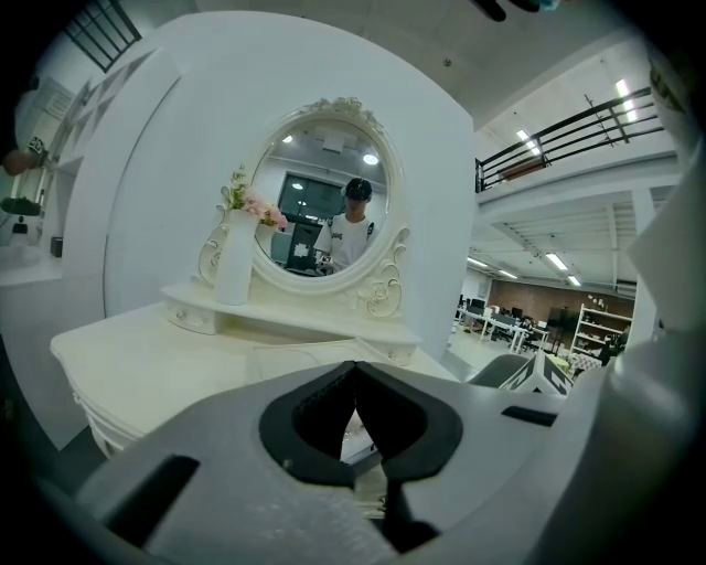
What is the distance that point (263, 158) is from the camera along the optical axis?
0.432 m

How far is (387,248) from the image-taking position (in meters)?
0.504

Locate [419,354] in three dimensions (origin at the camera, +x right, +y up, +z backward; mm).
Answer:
(231, -257, -521)

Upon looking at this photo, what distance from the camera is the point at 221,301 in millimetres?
349

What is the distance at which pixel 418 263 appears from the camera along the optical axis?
0.562 metres

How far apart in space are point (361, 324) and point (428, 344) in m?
0.341

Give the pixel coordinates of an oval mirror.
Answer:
(325, 199)

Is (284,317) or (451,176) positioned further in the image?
(451,176)

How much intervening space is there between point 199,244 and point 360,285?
52.4 cm

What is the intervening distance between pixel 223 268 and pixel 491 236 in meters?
4.312

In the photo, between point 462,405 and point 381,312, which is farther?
point 381,312

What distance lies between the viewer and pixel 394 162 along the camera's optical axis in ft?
1.591

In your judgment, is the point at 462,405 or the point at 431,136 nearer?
the point at 462,405

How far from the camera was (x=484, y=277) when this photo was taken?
198.08 inches

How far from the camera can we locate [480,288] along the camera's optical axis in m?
5.038

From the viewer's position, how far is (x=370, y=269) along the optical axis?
0.502m

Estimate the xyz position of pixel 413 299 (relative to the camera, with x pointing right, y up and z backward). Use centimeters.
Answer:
(21.5, -6.9, -56.9)

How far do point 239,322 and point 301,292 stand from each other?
204 mm
